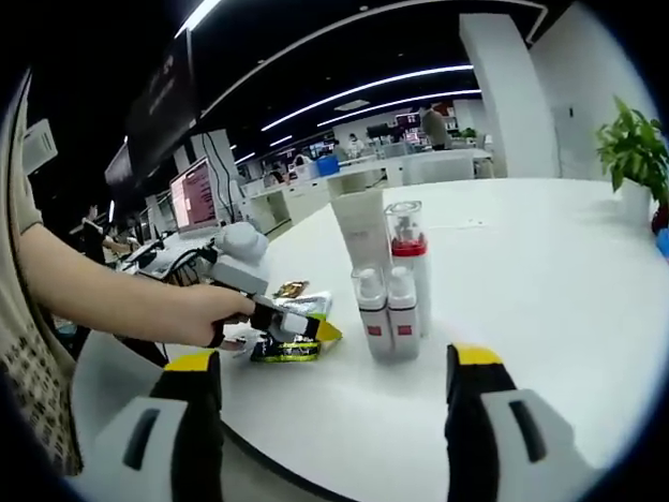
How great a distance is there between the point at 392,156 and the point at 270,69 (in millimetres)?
2521

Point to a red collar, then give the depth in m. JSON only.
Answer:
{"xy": [410, 247], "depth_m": 0.220}

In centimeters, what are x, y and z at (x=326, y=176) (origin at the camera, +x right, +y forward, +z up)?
(-10.3, 280.7, 96.6)

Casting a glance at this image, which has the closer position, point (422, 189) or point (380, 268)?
point (380, 268)

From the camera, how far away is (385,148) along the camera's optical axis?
11.656ft

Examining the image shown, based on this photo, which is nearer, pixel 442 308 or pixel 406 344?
pixel 406 344

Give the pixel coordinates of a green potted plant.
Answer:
(635, 150)

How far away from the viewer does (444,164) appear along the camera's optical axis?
3.533 feet

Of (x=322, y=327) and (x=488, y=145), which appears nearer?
(x=322, y=327)

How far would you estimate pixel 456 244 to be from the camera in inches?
17.47

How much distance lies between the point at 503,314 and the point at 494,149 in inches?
117.82

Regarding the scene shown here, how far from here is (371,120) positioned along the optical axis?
4955mm

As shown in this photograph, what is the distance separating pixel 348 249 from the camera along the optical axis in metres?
0.260

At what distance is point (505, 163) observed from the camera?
1871 mm

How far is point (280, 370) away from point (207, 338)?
4.76 inches

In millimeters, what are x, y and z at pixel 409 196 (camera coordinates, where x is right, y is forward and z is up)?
(316, 900, 230)

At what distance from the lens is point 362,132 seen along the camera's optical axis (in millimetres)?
5130

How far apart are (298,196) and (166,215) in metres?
3.183

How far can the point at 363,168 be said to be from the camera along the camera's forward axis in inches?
106.88
